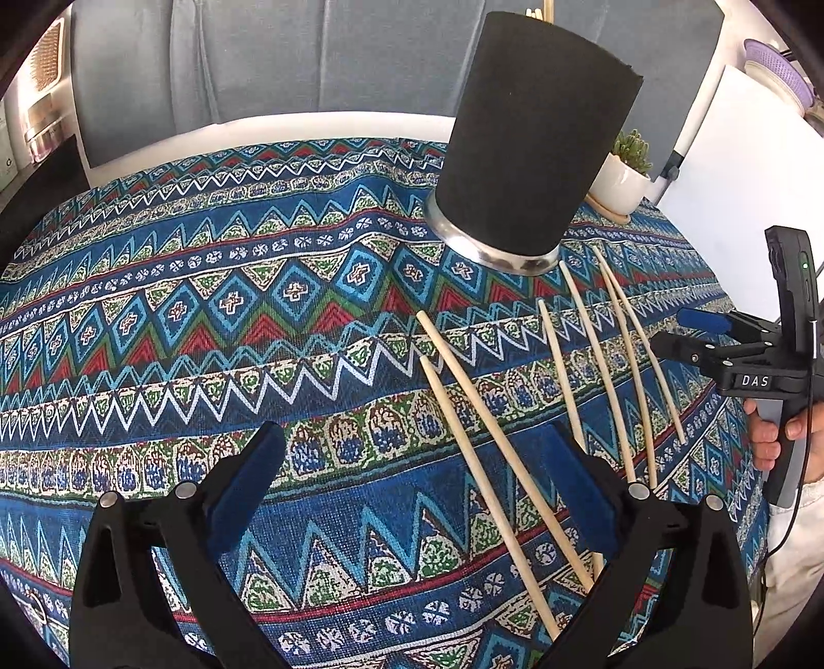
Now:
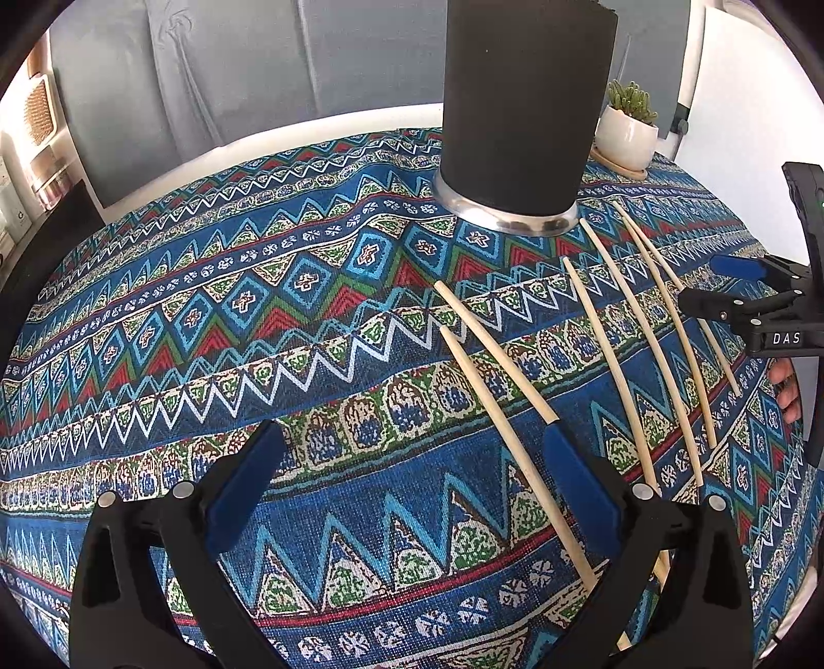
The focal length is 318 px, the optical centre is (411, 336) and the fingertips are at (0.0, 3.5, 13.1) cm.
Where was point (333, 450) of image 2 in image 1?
[316, 462]
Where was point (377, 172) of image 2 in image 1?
[374, 185]
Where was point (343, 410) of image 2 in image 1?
[328, 427]
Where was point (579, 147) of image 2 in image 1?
[576, 195]
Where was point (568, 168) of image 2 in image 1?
[561, 216]
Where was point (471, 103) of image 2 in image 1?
[480, 139]
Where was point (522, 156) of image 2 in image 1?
[521, 200]
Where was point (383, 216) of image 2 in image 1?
[376, 235]
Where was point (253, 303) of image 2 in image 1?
[241, 306]
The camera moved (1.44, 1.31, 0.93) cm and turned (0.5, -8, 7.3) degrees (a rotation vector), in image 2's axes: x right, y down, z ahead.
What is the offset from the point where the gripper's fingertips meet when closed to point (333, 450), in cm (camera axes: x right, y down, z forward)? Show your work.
In image 1: (316, 462)
Lens distortion: small
With the camera's turn undone = (316, 462) rotated by (-0.5, 8, -7.3) degrees = (379, 470)
Parallax in x = 379 - 333 = 46 px
Pixels from centre = 379 - 411 = -32 px
Depth = (focal length * move right - pixels from centre * move ahead) / parallax = (318 * 1.44 - (-32) * 0.93) / 46 = (457.92 - (-29.76)) / 46 = 487.68 / 46 = 10.6 cm
Right of the camera ~ -2.8 cm
Down from the camera ~ 4.0 cm
Offset = (right, down, depth) - fingertips = (-2.8, 4.0, 10.6) - (0.0, 3.5, 13.1) = (-2.8, 0.5, -2.5) cm
Between the fingers? maybe
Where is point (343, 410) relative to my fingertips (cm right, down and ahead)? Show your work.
In image 1: (328, 427)
Lens distortion: small
With the camera's turn undone = (328, 427) rotated by (-0.5, 8, -7.3) degrees = (386, 435)
Parallax in x = 386 - 343 = 43 px
Pixels from centre = 386 - 411 = -25 px
Depth = (focal length * move right - pixels from centre * move ahead) / parallax = (318 * 1.44 - (-25) * 0.93) / 43 = (457.92 - (-23.25)) / 43 = 481.17 / 43 = 11.2 cm
Right of the camera = (x - centre x) * depth / focal length = (343 - 411) * 11.2 / 318 = -2.4 cm
Down from the camera = (y - centre y) * depth / focal length = (410 - 336) * 11.2 / 318 = 2.6 cm
Offset = (right, down, depth) - fingertips = (-2.4, 2.6, 11.2) - (0.0, 3.5, 13.1) = (-2.4, -0.9, -1.9) cm
Between the fingers? maybe
